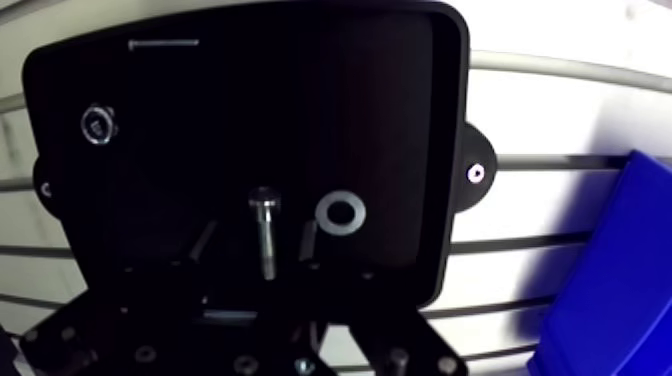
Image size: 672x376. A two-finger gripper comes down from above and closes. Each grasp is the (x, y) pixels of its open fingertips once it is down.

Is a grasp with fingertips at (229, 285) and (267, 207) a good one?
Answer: No

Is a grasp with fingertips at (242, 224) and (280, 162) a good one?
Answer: Yes

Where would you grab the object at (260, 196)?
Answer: [[234, 242], [300, 144]]

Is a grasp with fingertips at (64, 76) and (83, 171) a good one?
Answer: No

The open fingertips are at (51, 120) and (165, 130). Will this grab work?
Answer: No

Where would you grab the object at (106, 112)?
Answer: [[83, 83], [124, 157]]

